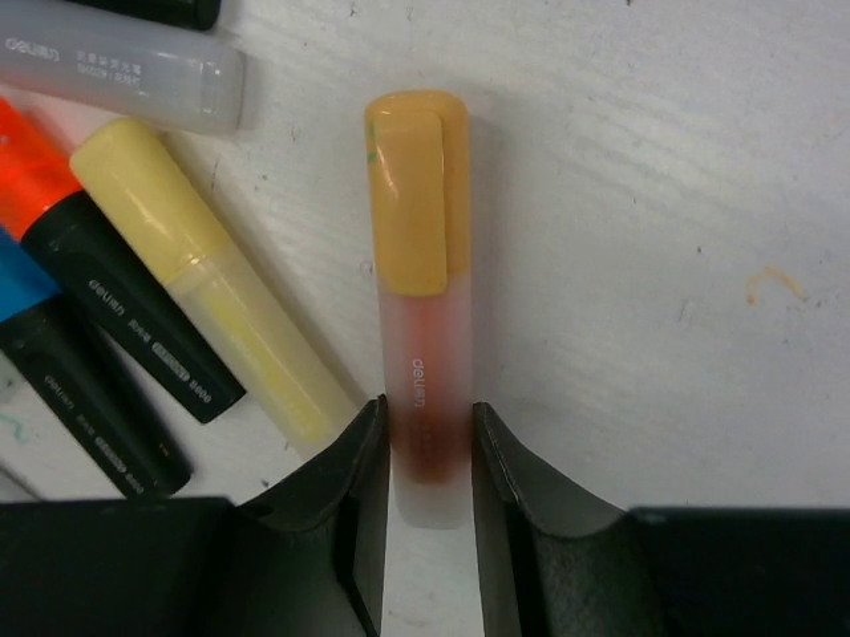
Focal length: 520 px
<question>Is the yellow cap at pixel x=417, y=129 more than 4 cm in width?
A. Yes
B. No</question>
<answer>B. No</answer>
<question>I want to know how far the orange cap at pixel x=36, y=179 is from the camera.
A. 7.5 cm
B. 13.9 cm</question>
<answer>B. 13.9 cm</answer>
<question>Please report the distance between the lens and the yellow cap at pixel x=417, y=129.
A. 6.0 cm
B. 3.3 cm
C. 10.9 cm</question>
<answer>C. 10.9 cm</answer>
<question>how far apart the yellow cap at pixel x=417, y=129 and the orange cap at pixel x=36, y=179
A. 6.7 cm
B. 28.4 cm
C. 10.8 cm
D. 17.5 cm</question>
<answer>C. 10.8 cm</answer>
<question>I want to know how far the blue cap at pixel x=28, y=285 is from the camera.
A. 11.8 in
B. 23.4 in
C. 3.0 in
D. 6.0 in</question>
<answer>D. 6.0 in</answer>
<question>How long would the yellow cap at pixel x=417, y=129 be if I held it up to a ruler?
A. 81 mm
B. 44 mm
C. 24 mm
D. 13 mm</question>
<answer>B. 44 mm</answer>
